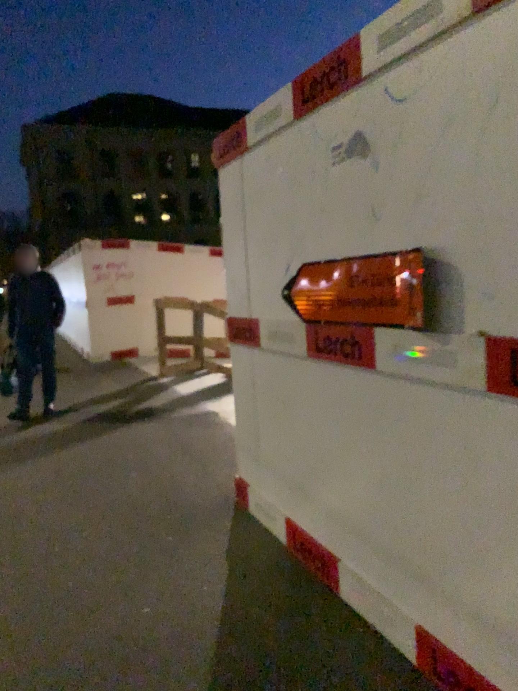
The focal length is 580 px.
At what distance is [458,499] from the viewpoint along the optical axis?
1.70m

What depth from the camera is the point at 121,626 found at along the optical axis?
2295 mm

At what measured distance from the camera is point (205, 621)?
7.50 ft

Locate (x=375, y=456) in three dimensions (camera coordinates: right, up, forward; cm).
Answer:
(43, -43, 211)

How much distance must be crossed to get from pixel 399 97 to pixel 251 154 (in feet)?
3.92

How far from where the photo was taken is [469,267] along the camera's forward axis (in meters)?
1.57

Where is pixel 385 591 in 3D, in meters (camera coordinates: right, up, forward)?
(0.46, -0.91, 2.09)

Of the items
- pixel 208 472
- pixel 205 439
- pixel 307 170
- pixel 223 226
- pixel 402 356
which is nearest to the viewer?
pixel 402 356

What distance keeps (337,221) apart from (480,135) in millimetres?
733

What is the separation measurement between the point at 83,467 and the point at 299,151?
2.96 meters

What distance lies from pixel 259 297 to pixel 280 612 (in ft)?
4.71

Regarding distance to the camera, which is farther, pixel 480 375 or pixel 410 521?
pixel 410 521

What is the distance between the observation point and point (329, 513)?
2469 mm

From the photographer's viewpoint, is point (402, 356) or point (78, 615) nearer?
point (402, 356)

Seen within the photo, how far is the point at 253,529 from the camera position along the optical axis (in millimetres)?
3037

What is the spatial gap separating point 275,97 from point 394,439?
5.09ft

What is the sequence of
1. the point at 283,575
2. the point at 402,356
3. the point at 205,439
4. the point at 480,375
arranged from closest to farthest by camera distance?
the point at 480,375 → the point at 402,356 → the point at 283,575 → the point at 205,439

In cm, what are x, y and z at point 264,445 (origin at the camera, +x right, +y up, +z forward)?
(3, -57, 305)

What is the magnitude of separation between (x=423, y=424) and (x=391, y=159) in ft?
2.75

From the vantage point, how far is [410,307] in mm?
1791

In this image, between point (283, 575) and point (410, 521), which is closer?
point (410, 521)

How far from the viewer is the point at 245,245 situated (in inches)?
121

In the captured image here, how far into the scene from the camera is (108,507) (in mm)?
3488
